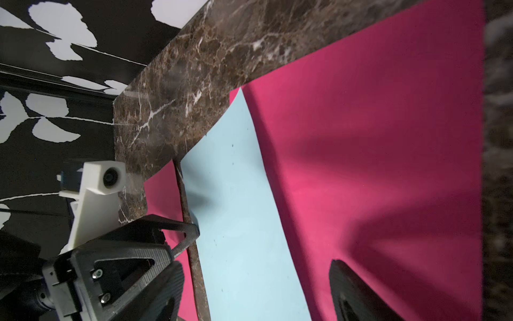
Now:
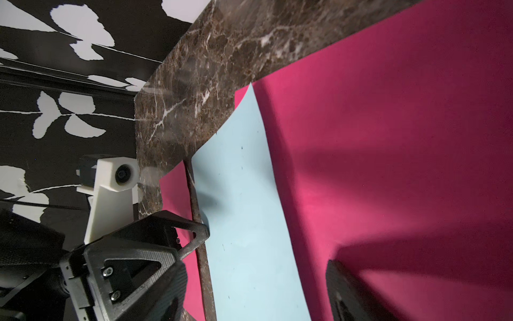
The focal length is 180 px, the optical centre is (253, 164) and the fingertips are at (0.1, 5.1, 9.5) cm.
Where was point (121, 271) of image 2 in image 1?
[111, 273]
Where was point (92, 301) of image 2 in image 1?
[80, 306]
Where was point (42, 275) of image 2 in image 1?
[15, 289]
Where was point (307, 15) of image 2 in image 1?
[294, 25]
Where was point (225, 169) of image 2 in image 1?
[215, 168]
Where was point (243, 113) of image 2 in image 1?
[234, 113]
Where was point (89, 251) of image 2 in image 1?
[78, 253]
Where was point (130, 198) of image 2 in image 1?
[116, 202]
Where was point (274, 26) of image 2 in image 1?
[265, 32]
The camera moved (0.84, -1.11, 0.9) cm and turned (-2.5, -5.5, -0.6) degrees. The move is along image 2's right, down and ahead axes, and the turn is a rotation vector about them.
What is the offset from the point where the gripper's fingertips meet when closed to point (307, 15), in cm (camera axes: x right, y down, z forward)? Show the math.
Same point in image 1: (294, 25)
Lens distortion: small
Without the rotation = (294, 25) rotated by (2.5, 5.5, 0.6) degrees = (316, 8)
Disparity in x = 316 - 307 = 9 px, too small to triangulate
Depth by eye ≈ 10.2 cm
Right of the camera ≈ 3.1 cm
Down from the camera ≈ -7.9 cm
From the fingertips = (right, down, depth) - fingertips = (3.1, -7.9, 10.2) - (0.1, 5.1, 9.5) = (3.0, -13.0, 0.7) cm
Between the fingers? no
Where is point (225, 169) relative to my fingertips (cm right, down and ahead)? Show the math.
Same point in image 1: (215, 168)
Lens distortion: small
Without the rotation = (215, 168) rotated by (2.5, 5.5, 0.6) degrees = (233, 160)
Disparity in y = 160 - 169 = -9 px, too small to triangulate
Depth by eye ≈ 17.4 cm
Right of the camera = (x - centre x) · depth / focal length = (225 - 253) · 17.4 / 180 = -2.7 cm
Down from the camera = (y - centre y) · depth / focal length = (169 - 164) · 17.4 / 180 = 0.5 cm
From the fingertips = (right, down, depth) - fingertips = (-2.7, 0.5, 17.4) - (0.1, 5.1, 9.5) = (-2.8, -4.6, 7.9) cm
Between the fingers? no
